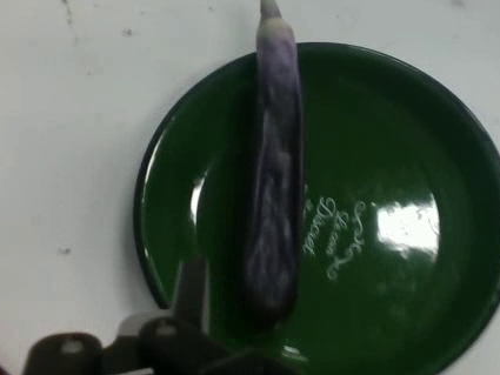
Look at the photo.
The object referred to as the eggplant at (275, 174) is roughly 17.8cm long.
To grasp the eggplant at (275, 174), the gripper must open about 2.7cm.
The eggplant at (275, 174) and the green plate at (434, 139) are 11.4cm apart.
